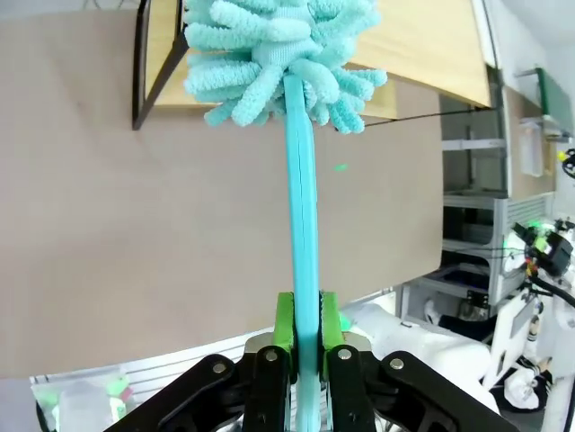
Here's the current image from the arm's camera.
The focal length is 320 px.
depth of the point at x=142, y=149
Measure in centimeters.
Looks like 46.5 cm.
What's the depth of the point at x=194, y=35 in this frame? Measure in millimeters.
111 mm or so.
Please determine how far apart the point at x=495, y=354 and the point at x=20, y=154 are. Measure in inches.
My estimate is 86.5 in.
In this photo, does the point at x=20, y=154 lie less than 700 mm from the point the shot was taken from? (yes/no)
Yes
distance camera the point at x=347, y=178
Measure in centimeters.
68.8 cm from the camera.
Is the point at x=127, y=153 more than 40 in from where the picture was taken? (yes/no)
No
